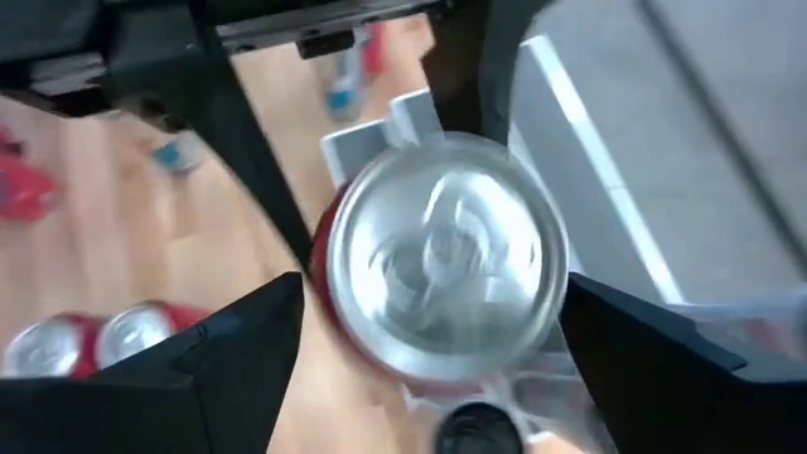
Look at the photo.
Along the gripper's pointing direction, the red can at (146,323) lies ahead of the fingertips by 6.8 inches.
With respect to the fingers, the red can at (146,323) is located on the left.
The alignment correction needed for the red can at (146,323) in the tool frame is 8.2 inches left and 5.0 inches down.
